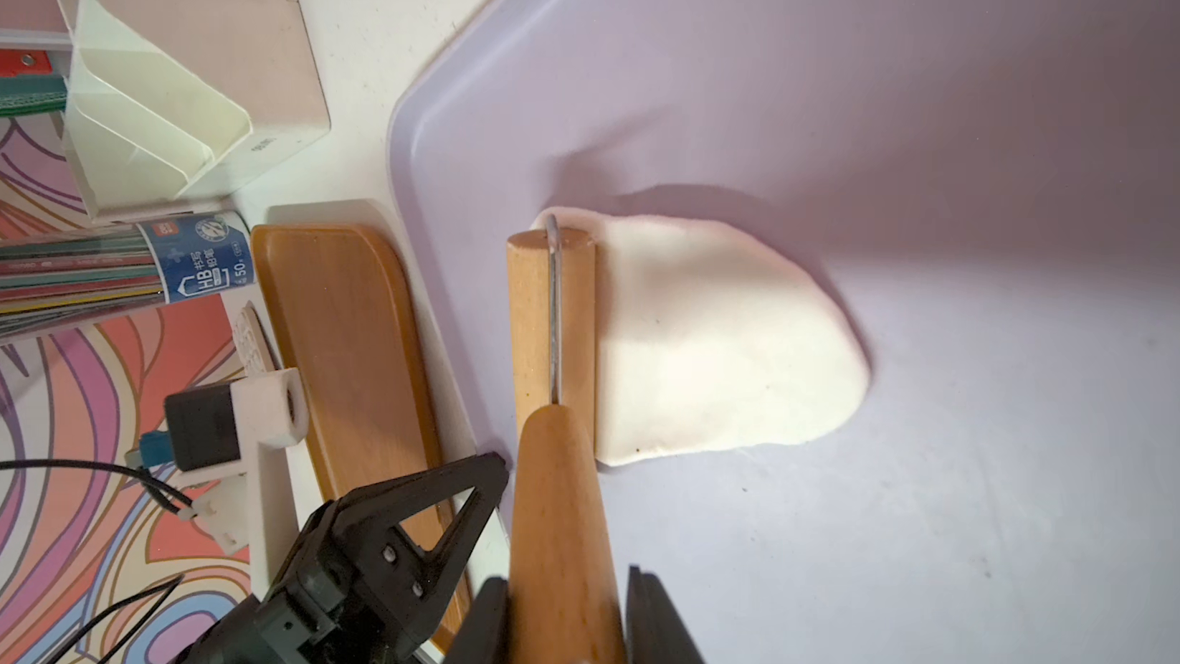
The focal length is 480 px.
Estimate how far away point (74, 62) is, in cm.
28.0
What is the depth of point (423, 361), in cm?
29.8
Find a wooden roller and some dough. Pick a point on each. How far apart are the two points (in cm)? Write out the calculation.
Wooden roller: pixel (530, 328), depth ≈ 16.3 cm
Dough: pixel (715, 344), depth ≈ 15.7 cm
Offset across the image ≈ 6.1 cm
Depth offset = 16.3 − 15.7 = 0.6 cm
Total distance = √(offset across the image² + depth offset²) = √(6.1² + 0.6²) = 6.1 cm
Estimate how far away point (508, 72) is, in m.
0.184
